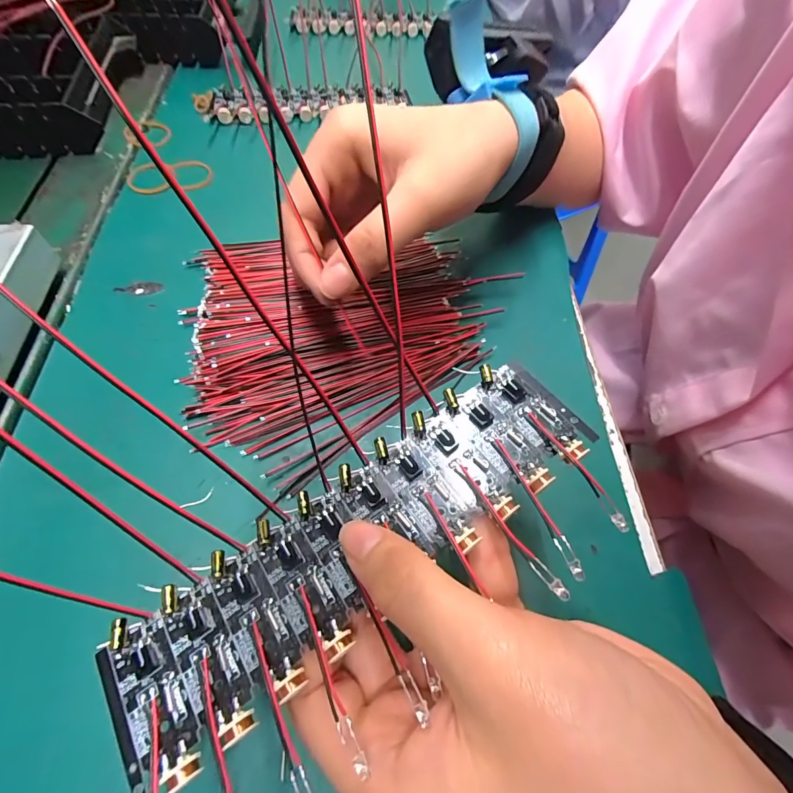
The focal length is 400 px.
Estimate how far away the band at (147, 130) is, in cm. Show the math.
Edge pixels: (123, 131), (172, 135)
True size ≈ 3.7 cm
Size in the image = sqrt((172 - 123)^2 + (135 - 131)^2) = 49 px
Depth = focal length * true size / size in the image = 400 * 3.7 / 49 = 30.2 cm
